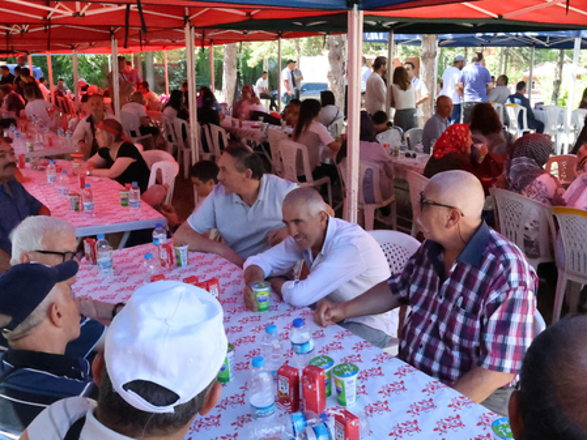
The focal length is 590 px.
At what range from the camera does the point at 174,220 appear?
504cm

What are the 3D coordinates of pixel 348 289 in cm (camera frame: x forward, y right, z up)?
(288, 27, -34)

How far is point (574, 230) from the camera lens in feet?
13.2

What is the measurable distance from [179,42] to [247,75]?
1293 centimetres

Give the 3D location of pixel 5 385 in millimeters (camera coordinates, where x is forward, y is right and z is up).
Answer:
(1695, -819, -473)

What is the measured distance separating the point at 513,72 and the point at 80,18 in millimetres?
28465

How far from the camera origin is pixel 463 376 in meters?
2.17

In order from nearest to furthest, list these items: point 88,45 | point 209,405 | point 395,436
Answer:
point 209,405, point 395,436, point 88,45

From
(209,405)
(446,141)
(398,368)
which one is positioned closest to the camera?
(209,405)

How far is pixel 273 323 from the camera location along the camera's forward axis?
258 cm

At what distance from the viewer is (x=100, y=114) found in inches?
289

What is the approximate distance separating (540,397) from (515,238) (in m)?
3.77

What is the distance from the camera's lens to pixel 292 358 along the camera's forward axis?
2.24m

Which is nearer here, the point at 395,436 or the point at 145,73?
the point at 395,436

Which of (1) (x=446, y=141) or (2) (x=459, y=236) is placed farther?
(1) (x=446, y=141)

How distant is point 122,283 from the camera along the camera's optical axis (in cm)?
314

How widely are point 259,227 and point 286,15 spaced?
429cm

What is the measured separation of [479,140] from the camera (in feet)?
20.0

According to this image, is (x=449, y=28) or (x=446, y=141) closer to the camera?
(x=446, y=141)

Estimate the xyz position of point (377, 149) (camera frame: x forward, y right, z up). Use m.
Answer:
(6.43, 0.91, 0.77)

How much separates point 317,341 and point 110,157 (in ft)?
13.1

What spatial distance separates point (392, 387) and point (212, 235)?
2671 millimetres

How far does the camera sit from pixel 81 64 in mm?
27202
